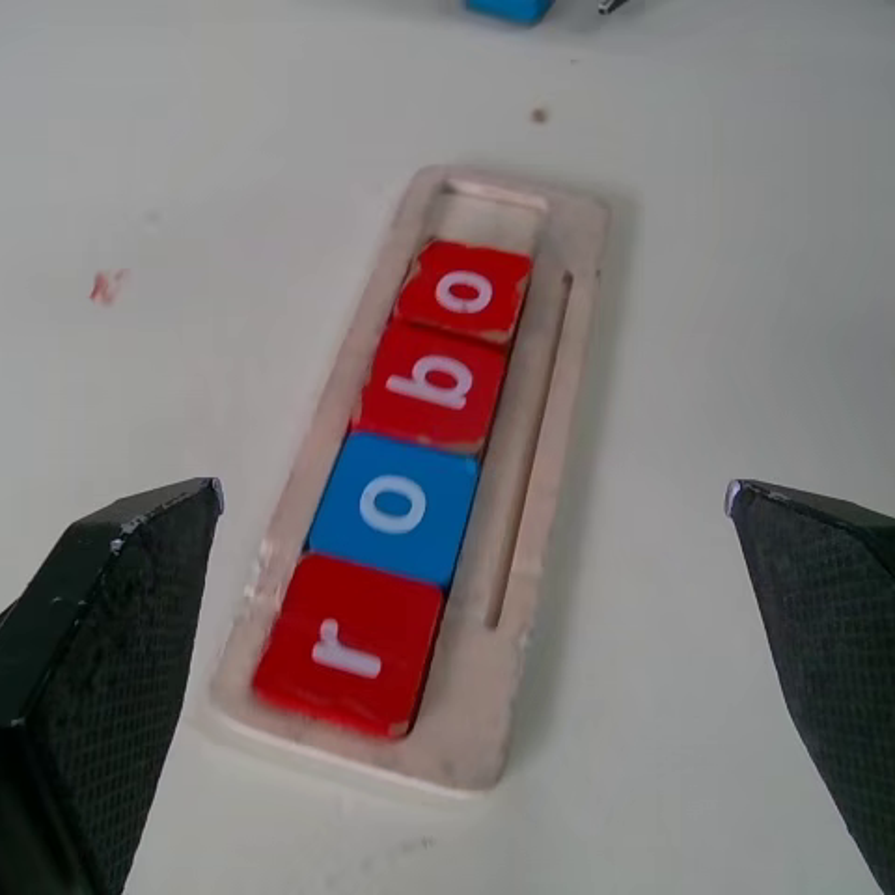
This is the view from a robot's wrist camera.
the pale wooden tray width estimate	2.3 inches.
